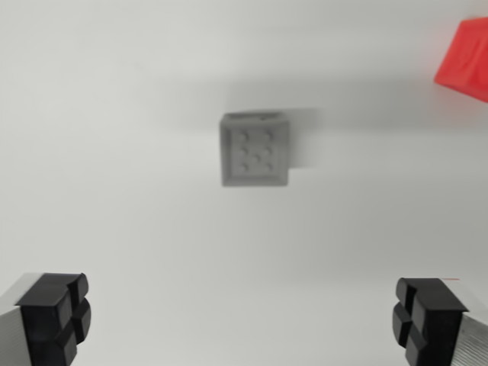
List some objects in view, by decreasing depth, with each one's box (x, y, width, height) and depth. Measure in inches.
gray cube: [220, 112, 70, 74], 12.2 in
red block: [435, 18, 53, 84], 11.7 in

